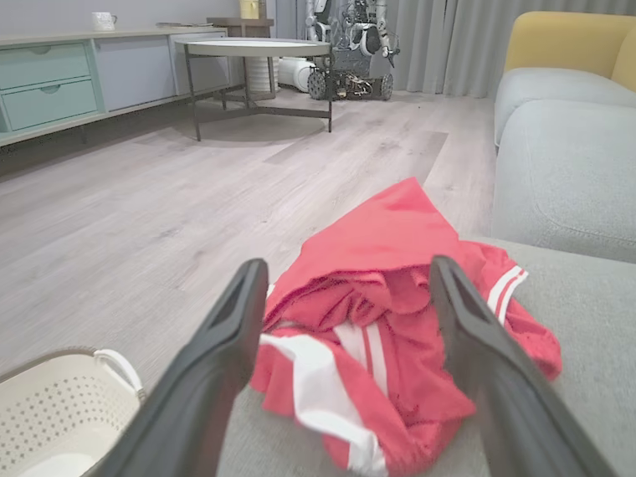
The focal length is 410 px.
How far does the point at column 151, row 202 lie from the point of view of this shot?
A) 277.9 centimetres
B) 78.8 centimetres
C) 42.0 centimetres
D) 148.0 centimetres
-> D
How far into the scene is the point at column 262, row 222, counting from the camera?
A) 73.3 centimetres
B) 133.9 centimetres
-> B
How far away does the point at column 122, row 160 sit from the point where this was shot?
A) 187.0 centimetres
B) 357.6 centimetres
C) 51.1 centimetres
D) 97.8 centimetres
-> A
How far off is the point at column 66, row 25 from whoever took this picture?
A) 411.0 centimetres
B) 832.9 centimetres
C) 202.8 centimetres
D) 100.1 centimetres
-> C
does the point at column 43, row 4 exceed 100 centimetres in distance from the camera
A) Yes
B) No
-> A
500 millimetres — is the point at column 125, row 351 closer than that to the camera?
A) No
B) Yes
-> A
